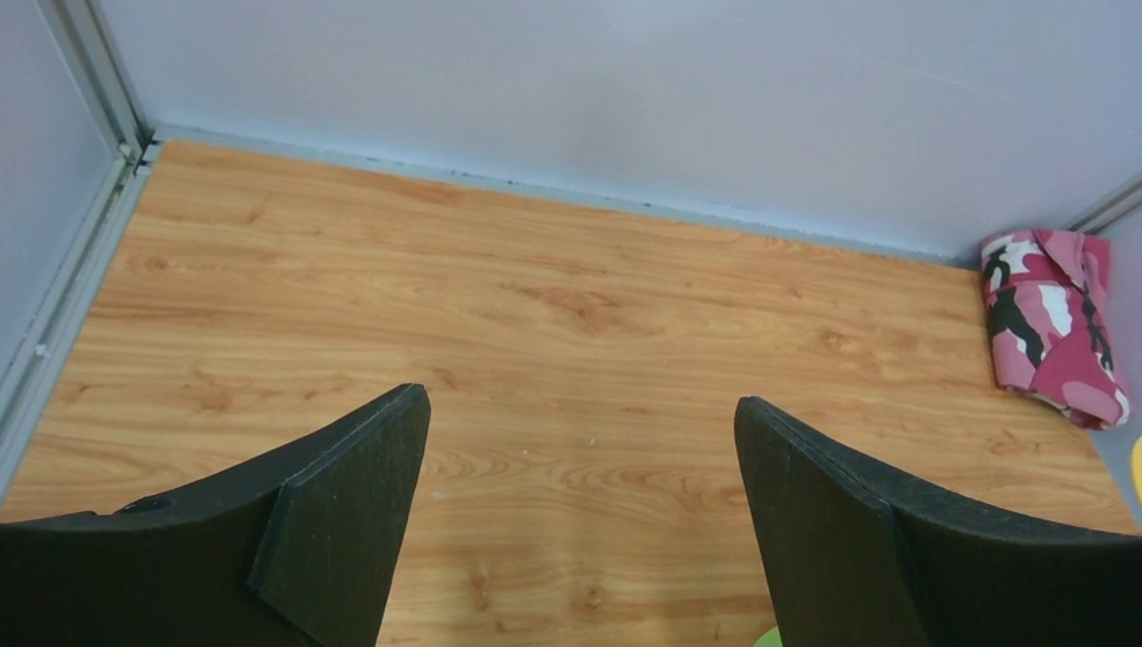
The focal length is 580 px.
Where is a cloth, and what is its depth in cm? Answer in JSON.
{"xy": [1051, 324], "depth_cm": 74.2}
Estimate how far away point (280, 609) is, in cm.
8.0
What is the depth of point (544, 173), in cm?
68.5
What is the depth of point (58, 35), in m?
0.475
